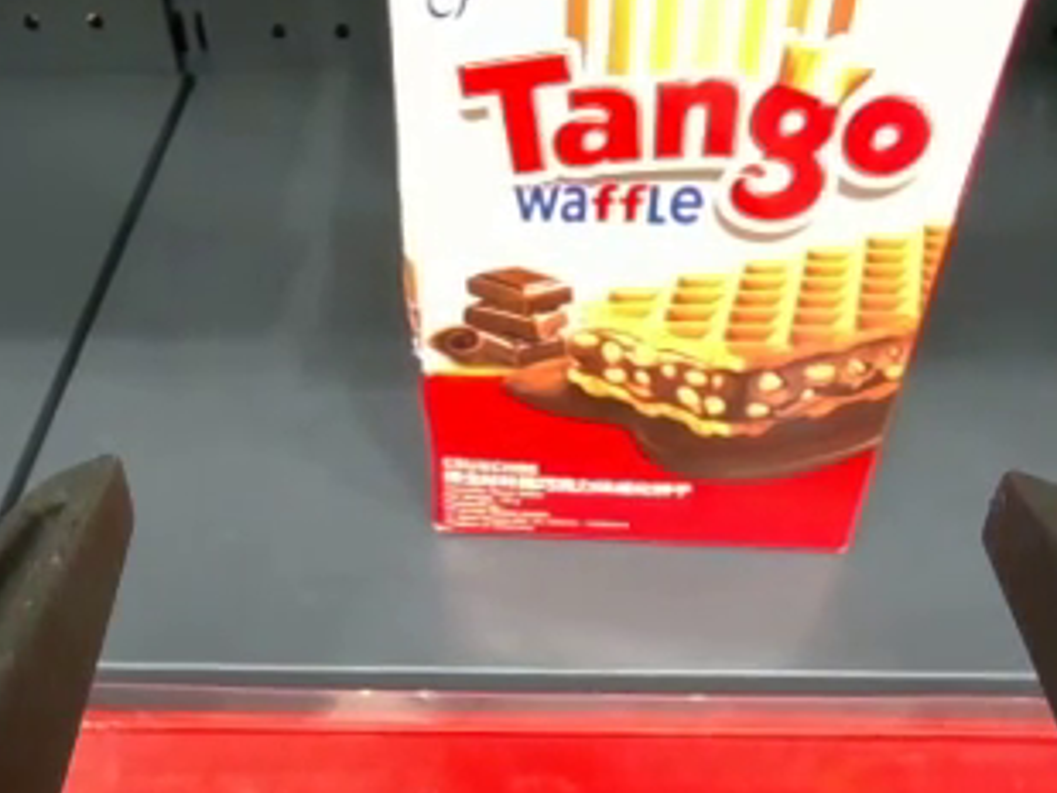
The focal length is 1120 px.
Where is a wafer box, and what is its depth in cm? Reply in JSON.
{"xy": [713, 227], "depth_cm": 19.8}
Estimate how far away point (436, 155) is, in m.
0.190
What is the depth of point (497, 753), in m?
0.231
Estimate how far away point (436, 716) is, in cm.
23.3
